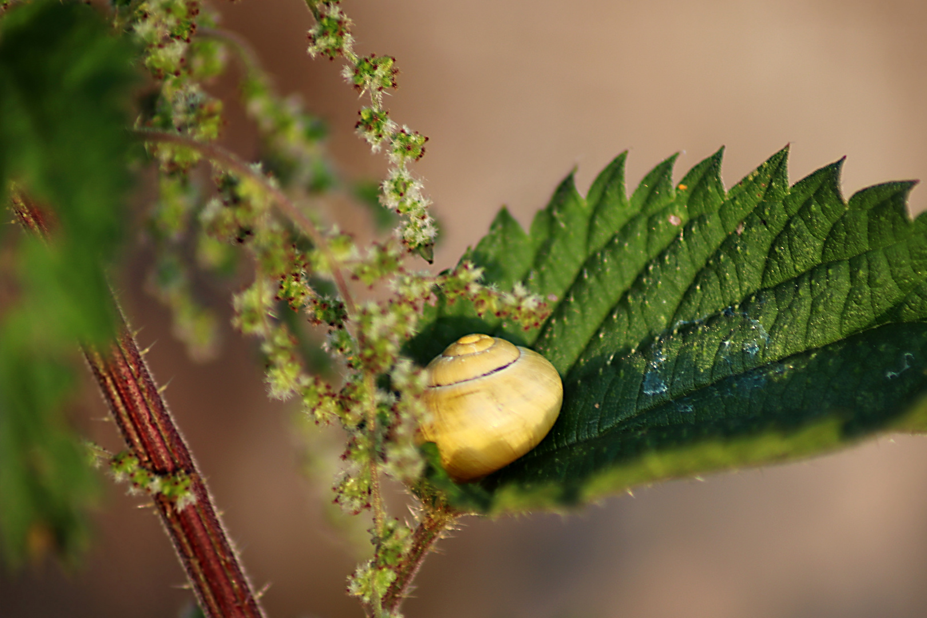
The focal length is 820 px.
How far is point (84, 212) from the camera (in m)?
0.065
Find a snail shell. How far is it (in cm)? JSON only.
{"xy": [488, 405], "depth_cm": 10.9}
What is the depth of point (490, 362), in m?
0.111
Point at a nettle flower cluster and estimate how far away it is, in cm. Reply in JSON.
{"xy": [146, 477], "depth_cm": 9.9}
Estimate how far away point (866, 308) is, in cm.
10.4
